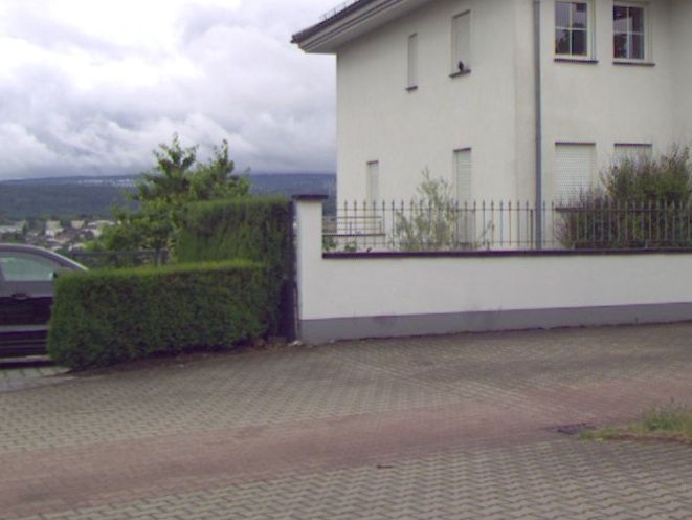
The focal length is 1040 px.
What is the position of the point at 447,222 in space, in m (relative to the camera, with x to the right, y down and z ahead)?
(2.09, -0.74, 21.12)

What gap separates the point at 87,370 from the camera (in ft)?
36.8

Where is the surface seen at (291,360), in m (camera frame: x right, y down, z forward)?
(-0.62, 1.11, 12.18)

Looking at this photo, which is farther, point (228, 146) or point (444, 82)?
point (228, 146)

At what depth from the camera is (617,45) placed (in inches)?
822

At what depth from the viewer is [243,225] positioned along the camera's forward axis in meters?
14.1

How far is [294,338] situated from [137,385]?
11.9ft

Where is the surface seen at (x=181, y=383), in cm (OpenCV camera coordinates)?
(-161, 117, 1045)

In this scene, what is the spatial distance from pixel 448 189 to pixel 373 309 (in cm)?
1011

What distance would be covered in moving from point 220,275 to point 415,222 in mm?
9517

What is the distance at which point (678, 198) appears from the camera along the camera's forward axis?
18534mm

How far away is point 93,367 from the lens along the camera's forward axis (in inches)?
448

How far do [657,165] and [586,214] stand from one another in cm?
157

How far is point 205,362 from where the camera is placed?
12.0m

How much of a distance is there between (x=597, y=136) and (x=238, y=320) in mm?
10686

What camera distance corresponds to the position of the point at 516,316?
46.8 ft

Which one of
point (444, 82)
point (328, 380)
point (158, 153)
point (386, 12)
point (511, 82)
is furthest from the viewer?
point (158, 153)

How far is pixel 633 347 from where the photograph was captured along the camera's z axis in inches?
496

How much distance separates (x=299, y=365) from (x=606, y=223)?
9.19 metres

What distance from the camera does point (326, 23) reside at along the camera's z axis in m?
28.3

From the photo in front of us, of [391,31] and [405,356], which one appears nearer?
[405,356]

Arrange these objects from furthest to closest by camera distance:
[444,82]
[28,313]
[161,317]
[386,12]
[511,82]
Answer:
[386,12]
[444,82]
[511,82]
[28,313]
[161,317]
